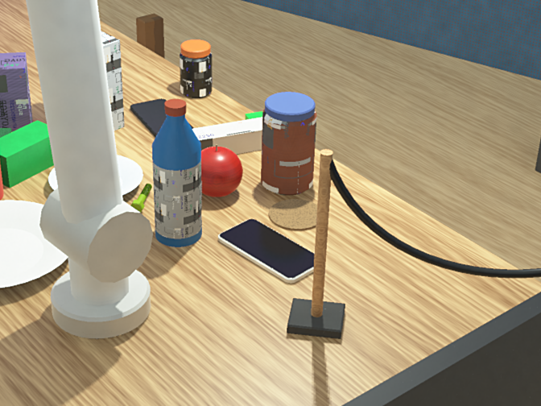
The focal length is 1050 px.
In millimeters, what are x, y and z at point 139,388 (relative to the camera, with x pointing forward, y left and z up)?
(1294, 160, -227)

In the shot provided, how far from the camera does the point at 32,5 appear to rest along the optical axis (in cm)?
115.2

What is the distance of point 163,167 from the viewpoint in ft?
4.89

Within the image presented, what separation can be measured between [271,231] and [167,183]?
7.25 inches

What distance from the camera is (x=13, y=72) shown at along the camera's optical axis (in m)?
1.76

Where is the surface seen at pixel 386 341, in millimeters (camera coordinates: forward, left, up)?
(1381, -152, -182)

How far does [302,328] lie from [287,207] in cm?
31.2

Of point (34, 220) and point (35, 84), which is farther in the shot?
point (35, 84)

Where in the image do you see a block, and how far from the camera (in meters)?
[24,153], 1.686 meters

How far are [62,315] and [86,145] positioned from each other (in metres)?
0.25

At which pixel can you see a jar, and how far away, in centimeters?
(196, 68), 193.9 centimeters

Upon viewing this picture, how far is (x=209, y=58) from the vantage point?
6.384ft

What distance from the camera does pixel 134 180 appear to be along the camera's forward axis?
5.539 feet

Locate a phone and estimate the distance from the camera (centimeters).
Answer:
[270, 250], 154.1 centimeters

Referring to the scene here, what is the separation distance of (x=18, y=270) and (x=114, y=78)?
0.45 metres

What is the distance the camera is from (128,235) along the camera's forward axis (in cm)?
132.4

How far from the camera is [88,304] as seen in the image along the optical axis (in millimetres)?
1375

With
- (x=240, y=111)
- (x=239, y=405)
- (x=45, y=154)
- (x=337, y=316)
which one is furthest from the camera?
(x=240, y=111)

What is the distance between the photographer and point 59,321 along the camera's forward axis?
1380 mm

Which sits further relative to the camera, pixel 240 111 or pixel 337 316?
pixel 240 111
